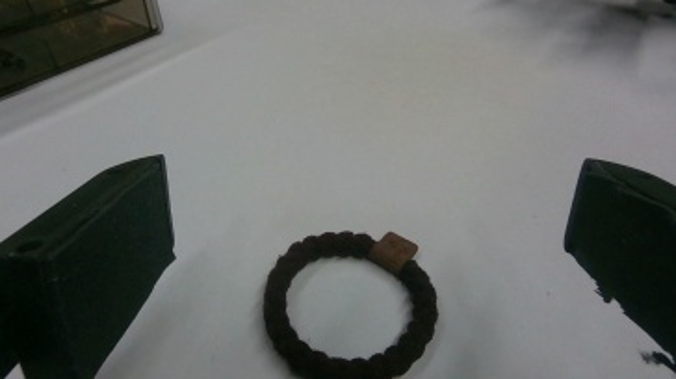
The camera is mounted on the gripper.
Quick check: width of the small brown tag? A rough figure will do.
13 mm
